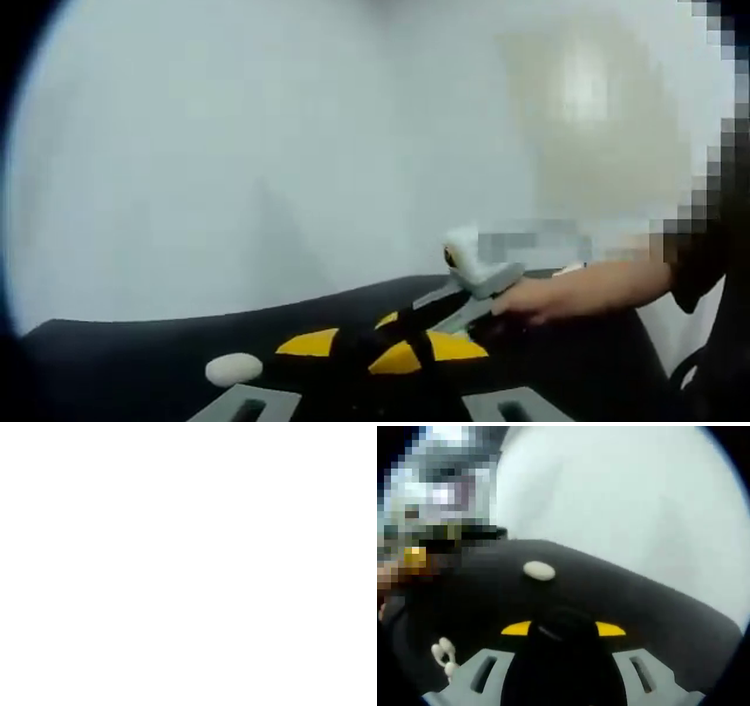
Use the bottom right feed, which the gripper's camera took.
<question>What's the biggest dimension of the charging case at pixel x=538, y=571? Answer in metres.</question>
<answer>~0.064 m</answer>
<question>I'd like the distance from the camera to the charging case at pixel x=538, y=571. Answer in metres.</question>
<answer>~0.223 m</answer>
<question>If you measured straight from the bench at pixel x=639, y=601 to the charging case at pixel x=538, y=571 with a ruler, what would you get? Answer in metres.</question>
<answer>~0.205 m</answer>
<question>What's the range from the camera to the bench at pixel x=639, y=601? Answer in metres.</question>
<answer>~0.206 m</answer>
